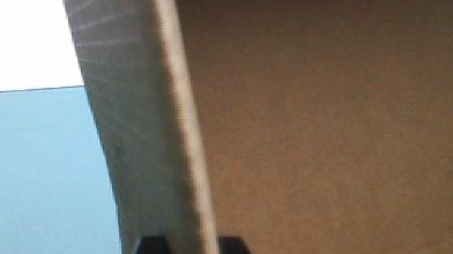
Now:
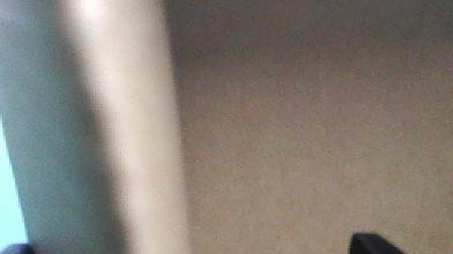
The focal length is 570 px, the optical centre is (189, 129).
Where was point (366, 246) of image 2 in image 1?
on the gripper
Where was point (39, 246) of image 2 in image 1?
on the gripper
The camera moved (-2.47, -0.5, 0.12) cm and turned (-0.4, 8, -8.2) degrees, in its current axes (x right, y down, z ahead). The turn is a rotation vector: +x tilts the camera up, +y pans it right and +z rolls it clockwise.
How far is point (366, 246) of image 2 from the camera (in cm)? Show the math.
In image 1: it moves with the camera, so can't triangulate
Estimated depth ~ 10.8 cm
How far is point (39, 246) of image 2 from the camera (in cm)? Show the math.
In image 1: it moves with the camera, so can't triangulate
Estimated depth ~ 11.1 cm
